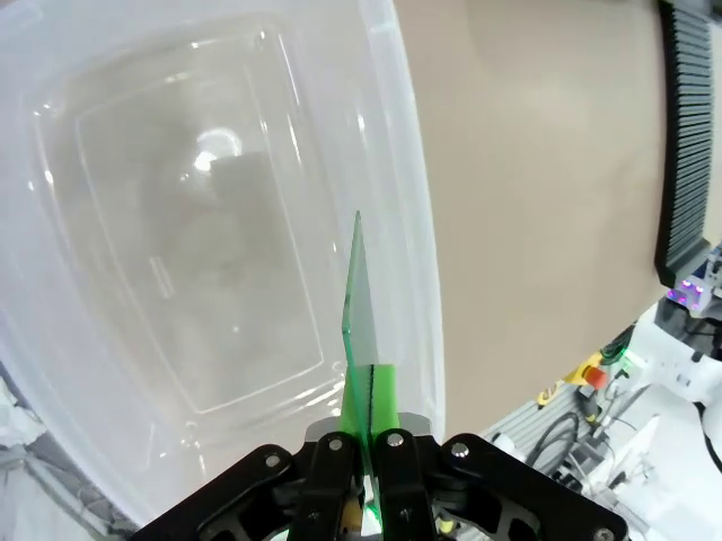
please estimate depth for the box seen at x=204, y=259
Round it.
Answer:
10in
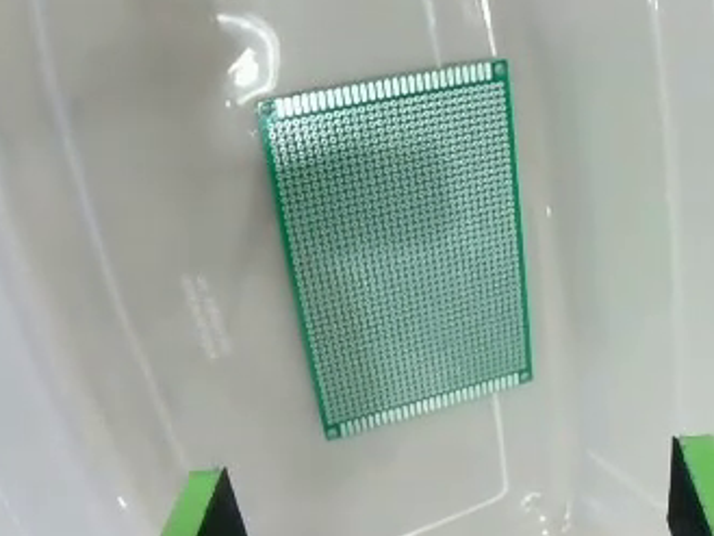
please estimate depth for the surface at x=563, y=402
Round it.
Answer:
12in
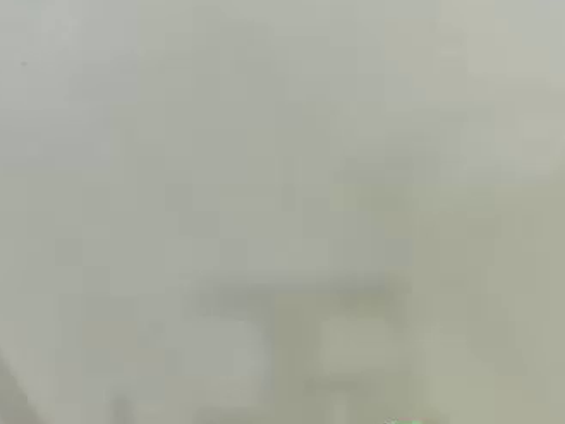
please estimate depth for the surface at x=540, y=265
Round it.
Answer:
10in
